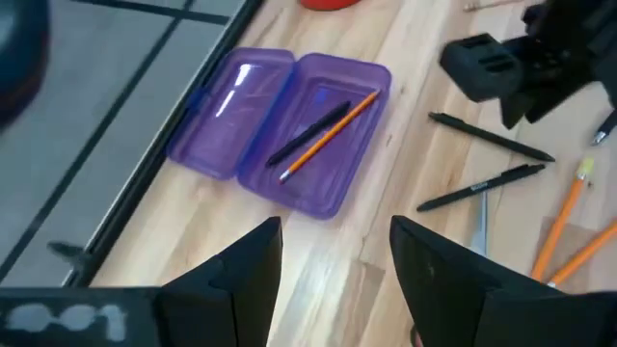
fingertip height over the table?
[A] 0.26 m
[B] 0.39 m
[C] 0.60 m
[A] 0.26 m
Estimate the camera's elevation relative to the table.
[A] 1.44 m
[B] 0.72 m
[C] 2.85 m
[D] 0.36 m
[D] 0.36 m
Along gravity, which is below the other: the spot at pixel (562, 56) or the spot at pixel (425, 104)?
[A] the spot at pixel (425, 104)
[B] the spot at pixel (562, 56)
[A] the spot at pixel (425, 104)
